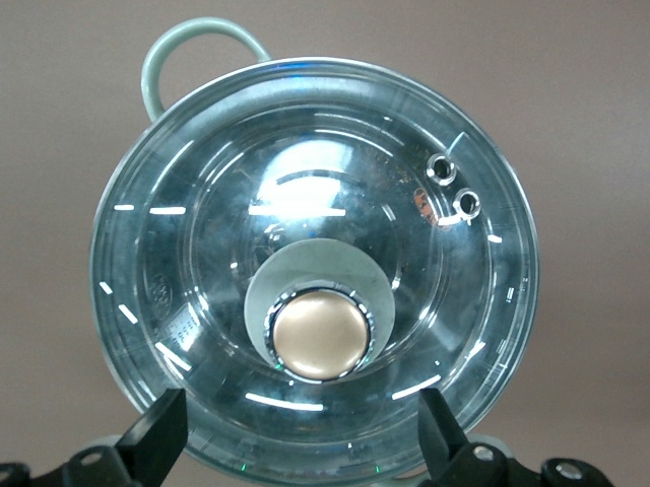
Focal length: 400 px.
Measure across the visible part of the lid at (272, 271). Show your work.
True span ≈ 24.3 cm
Edge pixels: (91, 271), (536, 271)
Span in the image = 536 - 91 = 445 px
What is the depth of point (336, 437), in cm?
24.8
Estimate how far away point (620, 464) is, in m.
0.398
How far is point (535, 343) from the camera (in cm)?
37.1
